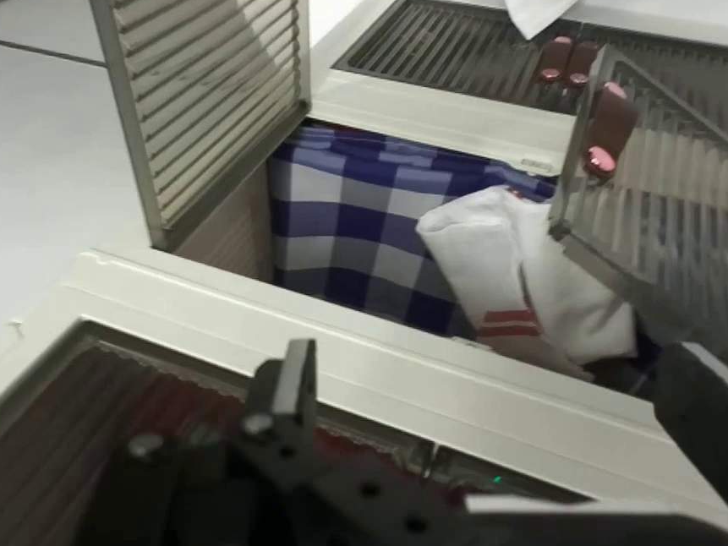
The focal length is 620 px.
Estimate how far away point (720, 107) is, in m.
0.508
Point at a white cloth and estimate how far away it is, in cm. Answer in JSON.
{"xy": [549, 317], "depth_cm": 45.8}
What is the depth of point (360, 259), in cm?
58.3
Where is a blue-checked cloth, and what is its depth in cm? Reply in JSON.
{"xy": [357, 182], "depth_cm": 51.6}
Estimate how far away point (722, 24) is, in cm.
63.7
